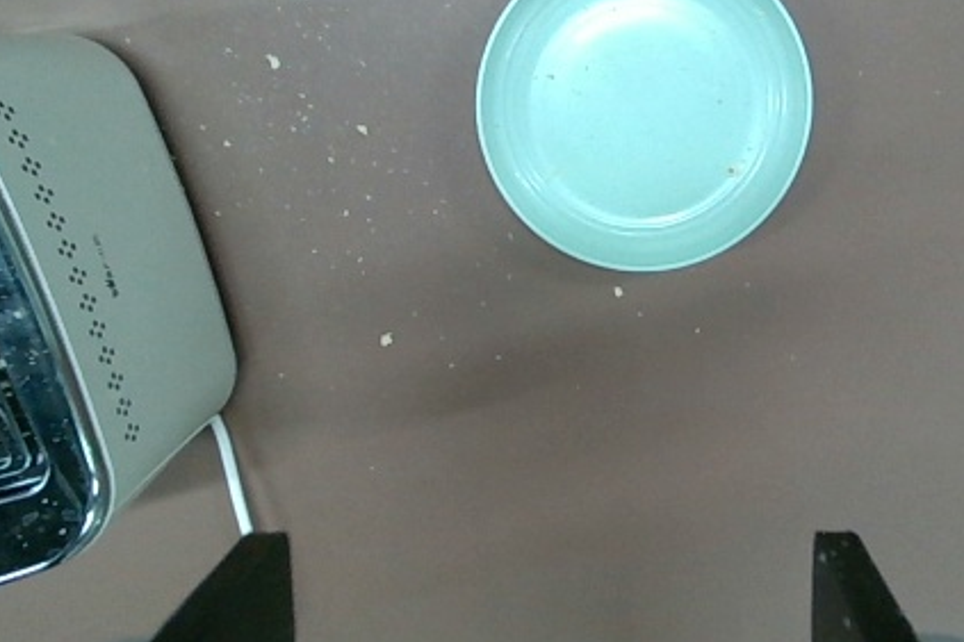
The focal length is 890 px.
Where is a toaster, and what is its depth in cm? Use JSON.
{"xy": [53, 349], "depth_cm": 37.6}
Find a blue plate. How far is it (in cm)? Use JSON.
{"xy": [646, 76], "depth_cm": 53.4}
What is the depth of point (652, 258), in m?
0.547
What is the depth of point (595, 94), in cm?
53.5
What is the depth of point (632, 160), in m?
0.544
